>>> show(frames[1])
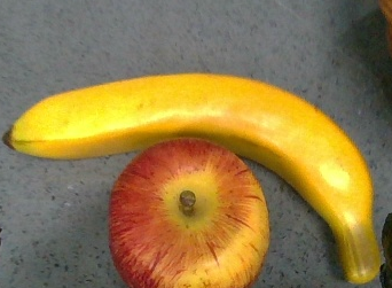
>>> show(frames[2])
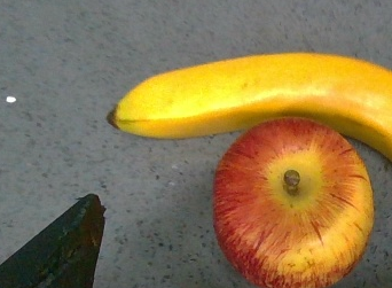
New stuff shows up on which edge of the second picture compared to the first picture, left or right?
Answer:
left
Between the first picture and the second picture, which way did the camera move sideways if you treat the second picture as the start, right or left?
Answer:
right
